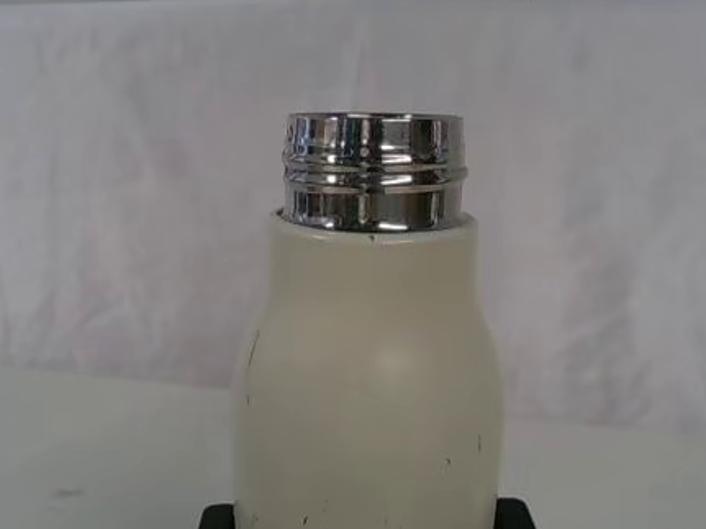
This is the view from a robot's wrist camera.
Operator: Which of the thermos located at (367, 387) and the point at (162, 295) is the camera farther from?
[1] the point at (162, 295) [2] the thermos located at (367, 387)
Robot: 1
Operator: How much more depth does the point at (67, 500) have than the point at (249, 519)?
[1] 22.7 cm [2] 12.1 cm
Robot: 1
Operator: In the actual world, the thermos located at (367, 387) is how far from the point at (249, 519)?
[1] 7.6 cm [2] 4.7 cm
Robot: 2
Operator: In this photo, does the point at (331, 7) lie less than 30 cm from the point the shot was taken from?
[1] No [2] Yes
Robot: 1
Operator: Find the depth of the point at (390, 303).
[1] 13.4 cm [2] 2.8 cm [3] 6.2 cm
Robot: 1
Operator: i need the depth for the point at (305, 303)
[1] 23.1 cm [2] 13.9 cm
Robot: 2
